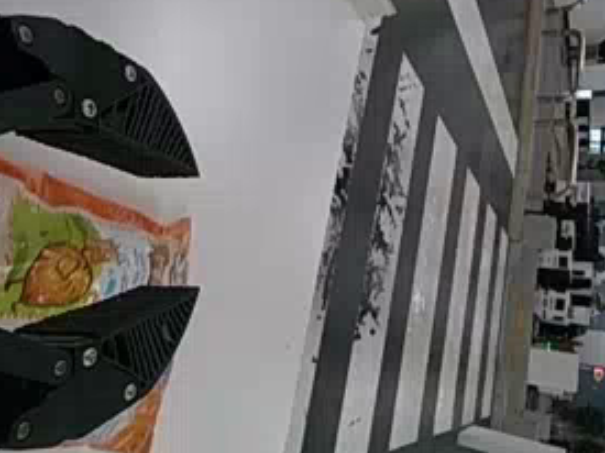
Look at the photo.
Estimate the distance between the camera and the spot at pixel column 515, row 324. 6.5 m.
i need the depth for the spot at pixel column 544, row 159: 7.7 m.
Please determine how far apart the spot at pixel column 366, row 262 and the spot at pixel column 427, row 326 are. 1.2 m.
